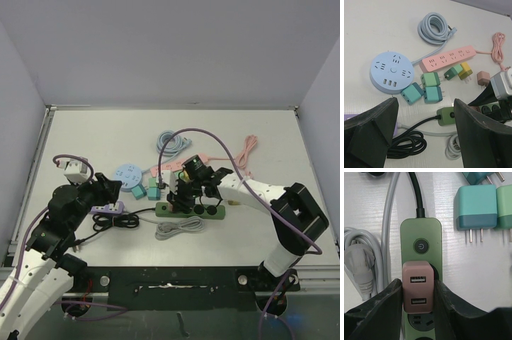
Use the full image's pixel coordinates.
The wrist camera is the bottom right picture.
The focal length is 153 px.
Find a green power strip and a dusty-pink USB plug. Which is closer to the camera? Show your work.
Green power strip: pixel (421, 236), depth ≈ 16.6 cm
Dusty-pink USB plug: pixel (418, 277), depth ≈ 12.4 cm
Depths: 12.4 < 16.6
Answer: dusty-pink USB plug
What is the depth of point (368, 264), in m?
0.169
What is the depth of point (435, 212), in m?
0.190
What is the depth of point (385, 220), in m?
0.190
